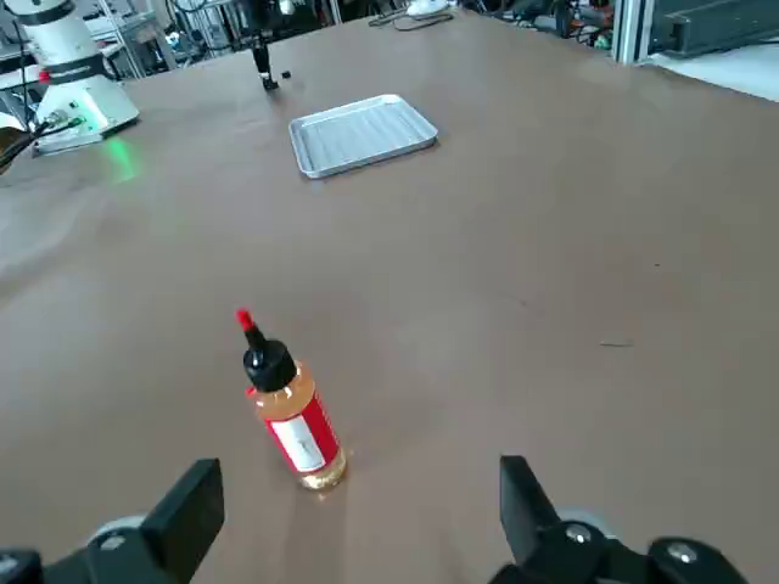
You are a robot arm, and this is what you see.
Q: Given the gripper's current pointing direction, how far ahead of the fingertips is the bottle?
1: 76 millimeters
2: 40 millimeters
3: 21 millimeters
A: 1
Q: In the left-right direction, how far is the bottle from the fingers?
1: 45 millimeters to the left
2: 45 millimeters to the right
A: 1
